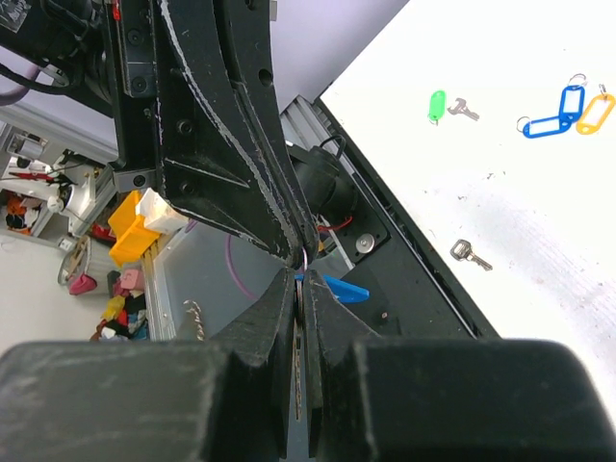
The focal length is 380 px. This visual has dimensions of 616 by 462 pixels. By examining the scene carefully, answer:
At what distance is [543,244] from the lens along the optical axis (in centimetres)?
40.3

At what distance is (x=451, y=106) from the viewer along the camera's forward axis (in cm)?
52.9

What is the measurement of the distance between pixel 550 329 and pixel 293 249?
0.35m

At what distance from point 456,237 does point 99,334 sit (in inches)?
96.91

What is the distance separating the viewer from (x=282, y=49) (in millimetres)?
690

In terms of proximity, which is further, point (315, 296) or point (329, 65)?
point (329, 65)

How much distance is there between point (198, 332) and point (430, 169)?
1.674ft

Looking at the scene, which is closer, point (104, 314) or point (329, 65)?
point (329, 65)

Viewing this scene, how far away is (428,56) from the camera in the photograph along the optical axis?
0.58 metres

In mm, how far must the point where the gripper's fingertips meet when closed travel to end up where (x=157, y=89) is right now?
98

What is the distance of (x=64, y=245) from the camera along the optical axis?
266.3cm

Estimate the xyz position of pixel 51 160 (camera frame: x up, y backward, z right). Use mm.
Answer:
(152, -823, -559)

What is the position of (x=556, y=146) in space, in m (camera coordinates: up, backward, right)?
(0.094, -0.424, 0.284)

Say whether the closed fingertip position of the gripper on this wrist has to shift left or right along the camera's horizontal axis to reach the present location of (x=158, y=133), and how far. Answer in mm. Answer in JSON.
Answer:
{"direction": "left", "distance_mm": 63}

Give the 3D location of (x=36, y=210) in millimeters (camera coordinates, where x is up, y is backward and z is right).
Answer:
(133, -2566, -1848)

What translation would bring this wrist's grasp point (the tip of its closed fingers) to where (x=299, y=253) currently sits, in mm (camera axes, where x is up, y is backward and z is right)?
(10, 2, 1)

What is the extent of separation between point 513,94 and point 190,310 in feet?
2.17

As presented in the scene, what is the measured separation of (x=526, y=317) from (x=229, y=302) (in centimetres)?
49.0

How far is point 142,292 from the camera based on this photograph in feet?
8.17

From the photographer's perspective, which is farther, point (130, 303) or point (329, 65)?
point (130, 303)

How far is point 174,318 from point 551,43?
0.80 m

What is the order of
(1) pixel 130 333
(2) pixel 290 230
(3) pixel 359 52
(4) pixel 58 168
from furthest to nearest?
(1) pixel 130 333
(4) pixel 58 168
(3) pixel 359 52
(2) pixel 290 230

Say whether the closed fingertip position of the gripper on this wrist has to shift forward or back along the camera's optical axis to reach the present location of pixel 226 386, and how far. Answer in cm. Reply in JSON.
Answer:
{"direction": "back", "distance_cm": 11.1}

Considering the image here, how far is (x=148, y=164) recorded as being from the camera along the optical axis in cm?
18.5

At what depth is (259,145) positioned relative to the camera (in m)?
0.15

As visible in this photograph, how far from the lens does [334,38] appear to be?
706 mm

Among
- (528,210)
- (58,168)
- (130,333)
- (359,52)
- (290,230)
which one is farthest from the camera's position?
(130,333)
